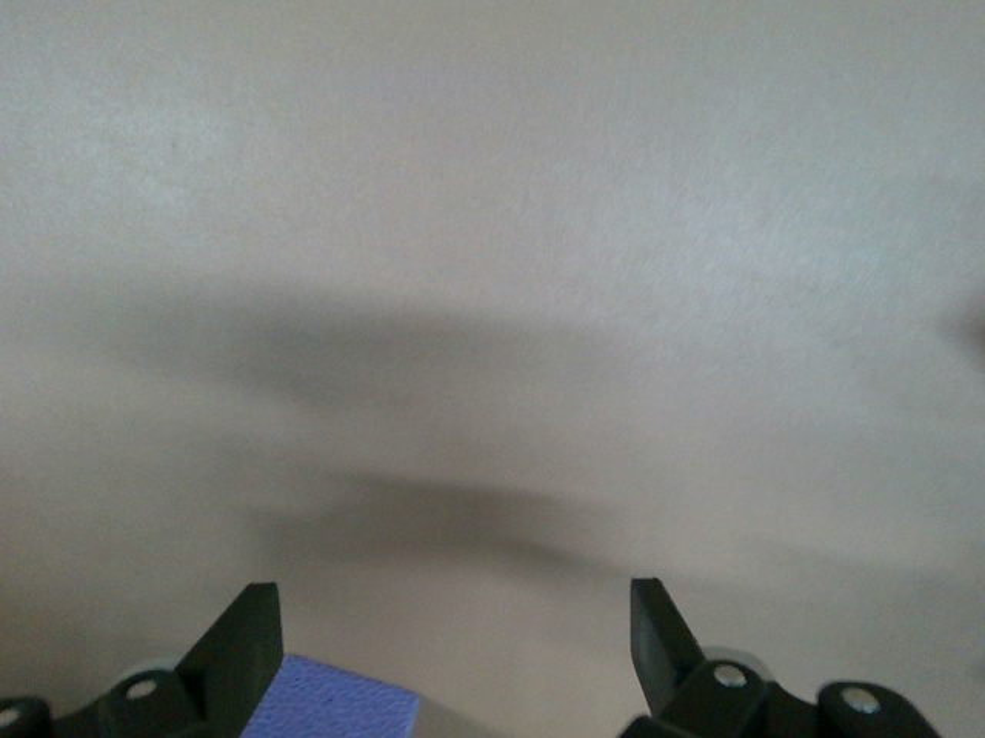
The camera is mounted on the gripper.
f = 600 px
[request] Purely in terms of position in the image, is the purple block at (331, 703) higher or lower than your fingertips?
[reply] Lower.
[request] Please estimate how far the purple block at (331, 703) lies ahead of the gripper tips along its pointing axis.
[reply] About 5.9 cm.
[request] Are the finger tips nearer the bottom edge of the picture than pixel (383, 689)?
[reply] No.
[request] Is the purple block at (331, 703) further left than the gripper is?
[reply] Yes.
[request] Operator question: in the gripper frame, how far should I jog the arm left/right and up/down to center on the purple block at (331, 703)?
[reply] Left 5.3 cm, down 7.7 cm.
